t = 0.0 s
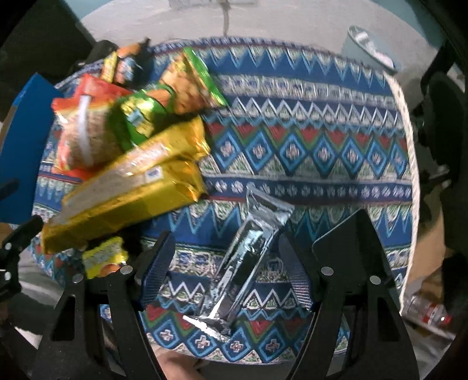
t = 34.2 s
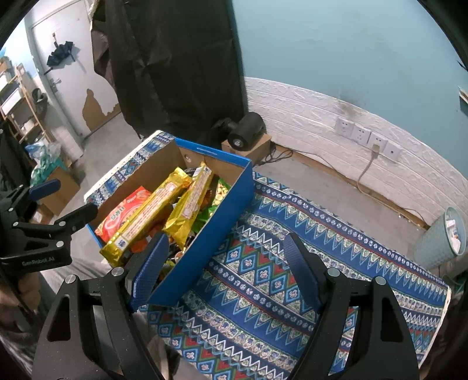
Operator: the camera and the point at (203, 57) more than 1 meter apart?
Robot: no
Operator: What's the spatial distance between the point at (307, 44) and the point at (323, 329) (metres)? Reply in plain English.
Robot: Just about 0.813 meters.
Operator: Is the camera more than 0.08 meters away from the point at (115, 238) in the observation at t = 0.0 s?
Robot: yes
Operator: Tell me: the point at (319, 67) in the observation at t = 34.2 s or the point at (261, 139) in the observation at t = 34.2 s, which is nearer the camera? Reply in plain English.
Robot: The point at (319, 67) in the observation at t = 34.2 s is nearer the lens.
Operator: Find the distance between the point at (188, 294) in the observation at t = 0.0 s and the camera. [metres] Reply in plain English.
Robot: Approximately 0.153 meters.
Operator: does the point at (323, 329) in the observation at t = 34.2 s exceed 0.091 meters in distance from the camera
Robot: no
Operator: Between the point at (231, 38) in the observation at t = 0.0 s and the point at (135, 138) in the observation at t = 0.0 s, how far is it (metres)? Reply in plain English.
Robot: My estimate is 0.187 meters.
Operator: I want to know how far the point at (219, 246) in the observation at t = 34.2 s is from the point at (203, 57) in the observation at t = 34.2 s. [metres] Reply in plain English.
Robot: I'd say 0.698 meters.
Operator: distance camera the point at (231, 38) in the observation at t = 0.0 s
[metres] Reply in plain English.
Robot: Close to 0.188 meters.
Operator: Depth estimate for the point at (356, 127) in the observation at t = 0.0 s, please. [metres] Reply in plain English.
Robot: 0.167 meters or so.
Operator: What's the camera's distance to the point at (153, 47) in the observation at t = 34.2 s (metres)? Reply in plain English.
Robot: Looks like 0.436 meters.
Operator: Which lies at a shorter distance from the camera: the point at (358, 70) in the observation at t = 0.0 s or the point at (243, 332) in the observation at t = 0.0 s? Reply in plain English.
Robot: The point at (243, 332) in the observation at t = 0.0 s is nearer the lens.
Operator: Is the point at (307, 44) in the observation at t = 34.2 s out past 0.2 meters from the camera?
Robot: yes
